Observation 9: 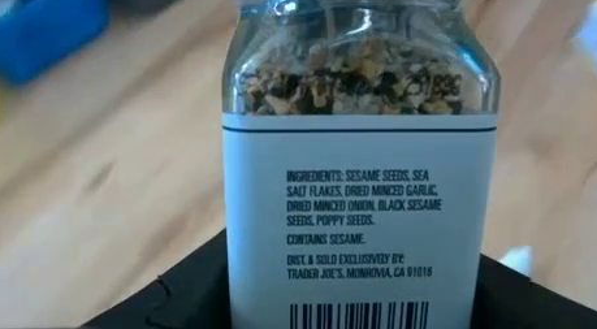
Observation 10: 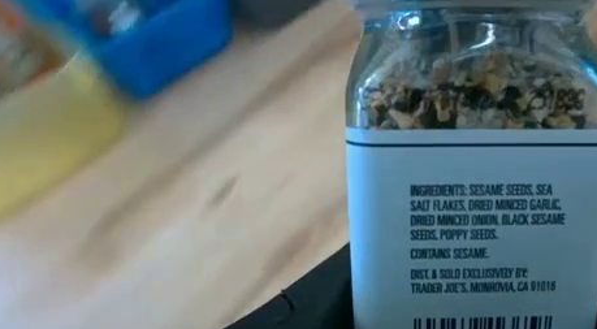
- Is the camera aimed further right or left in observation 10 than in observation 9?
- Left
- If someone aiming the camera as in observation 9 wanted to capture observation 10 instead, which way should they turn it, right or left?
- Left
